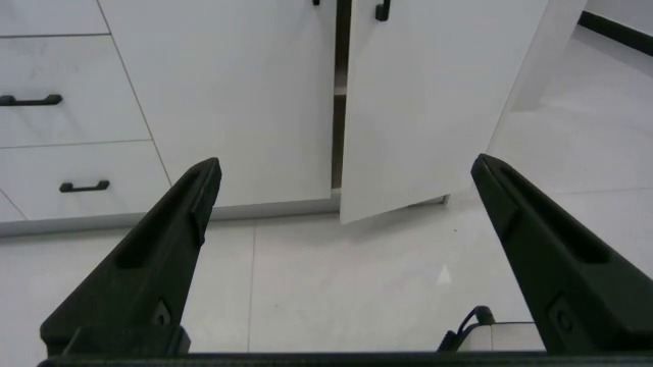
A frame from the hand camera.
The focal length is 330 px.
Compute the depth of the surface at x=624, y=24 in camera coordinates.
about 195.7 cm
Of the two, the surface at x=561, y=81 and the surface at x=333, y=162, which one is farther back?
the surface at x=561, y=81
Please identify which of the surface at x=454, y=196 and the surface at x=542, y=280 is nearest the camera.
the surface at x=542, y=280
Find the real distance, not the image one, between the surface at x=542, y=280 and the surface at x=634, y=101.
about 201.4 cm
